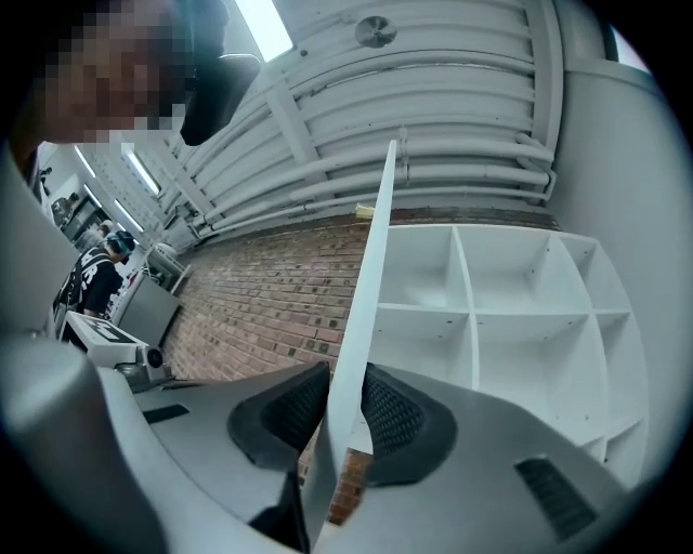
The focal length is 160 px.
Between point (291, 280) and point (256, 267), which is further from where the shot was taken? Answer: Point (256, 267).
Quick check: how far is point (291, 280) from point (270, 200)? Answer: 87.1 cm.
Looking at this photo, what's the depth of point (246, 301)? Answer: 105.4 cm.
